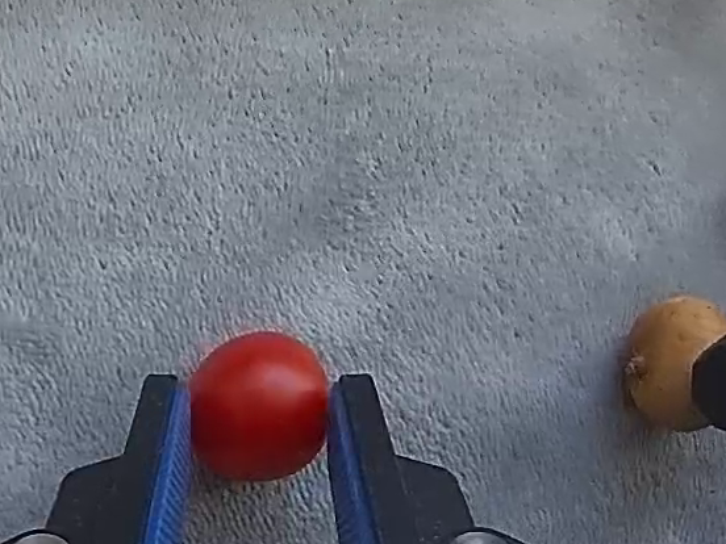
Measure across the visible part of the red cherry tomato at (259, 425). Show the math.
Real span ≈ 2.4 cm
Endpoints: (259, 331), (259, 480)
Apparent span = 480 - 331 = 149 px
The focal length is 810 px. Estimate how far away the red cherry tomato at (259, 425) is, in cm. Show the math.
Depth = focal length * real span / apparent span = 810 * 2.4 / 149 = 13.0 cm
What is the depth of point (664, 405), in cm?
13.9
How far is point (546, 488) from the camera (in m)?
0.142
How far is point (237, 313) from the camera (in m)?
0.145
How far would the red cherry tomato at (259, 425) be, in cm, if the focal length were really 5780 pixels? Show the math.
Depth = focal length * real span / apparent span = 5780 * 2.4 / 149 = 93.1 cm
